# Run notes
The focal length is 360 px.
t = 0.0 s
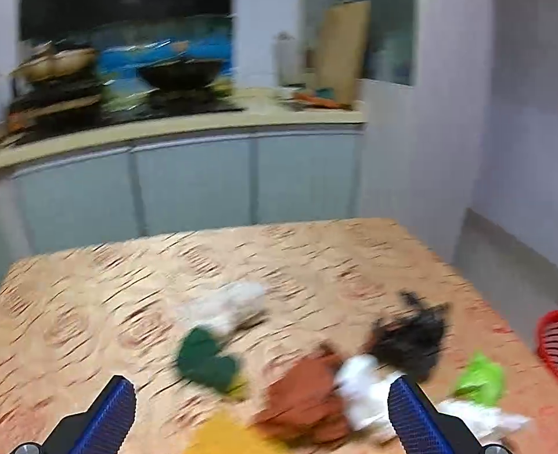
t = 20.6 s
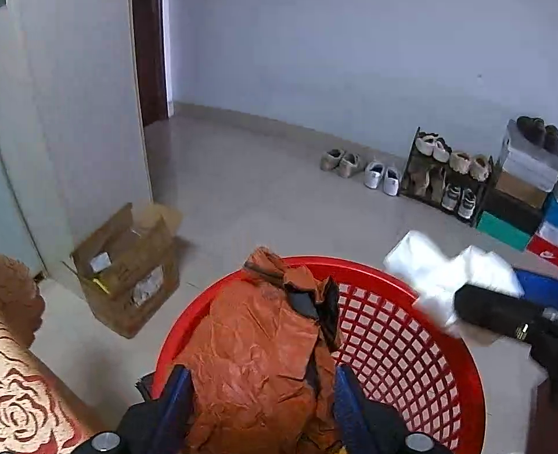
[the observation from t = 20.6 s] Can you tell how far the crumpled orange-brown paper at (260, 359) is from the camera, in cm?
I'd say 10.1 cm.
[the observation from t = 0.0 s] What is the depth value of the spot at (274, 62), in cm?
Depth: 152.7 cm.
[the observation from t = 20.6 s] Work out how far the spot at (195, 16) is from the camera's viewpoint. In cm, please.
I'd say 180.9 cm.
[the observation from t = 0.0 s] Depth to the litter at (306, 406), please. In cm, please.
Close to 22.5 cm.
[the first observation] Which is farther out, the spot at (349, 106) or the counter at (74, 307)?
The spot at (349, 106), it's more distant.
